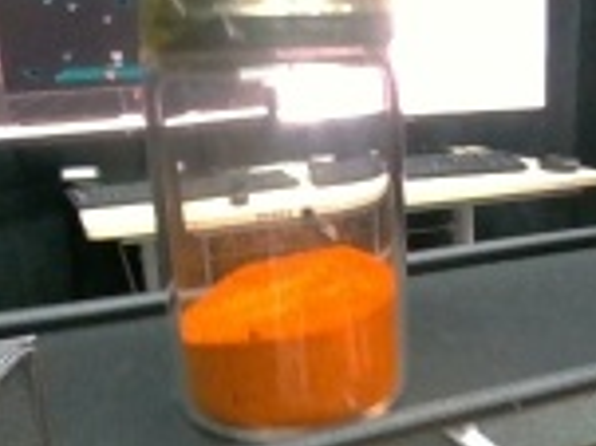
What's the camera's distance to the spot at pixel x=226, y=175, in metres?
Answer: Its depth is about 0.188 metres.
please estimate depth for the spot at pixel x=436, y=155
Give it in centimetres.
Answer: That's 207.9 centimetres.
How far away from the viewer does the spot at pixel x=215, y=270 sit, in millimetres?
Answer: Depth: 195 millimetres.
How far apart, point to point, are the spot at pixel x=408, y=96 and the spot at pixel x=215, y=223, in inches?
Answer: I get 74.3 inches.
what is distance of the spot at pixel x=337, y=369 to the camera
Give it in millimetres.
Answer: Its depth is about 196 millimetres.
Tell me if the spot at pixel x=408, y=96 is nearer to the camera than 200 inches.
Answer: yes
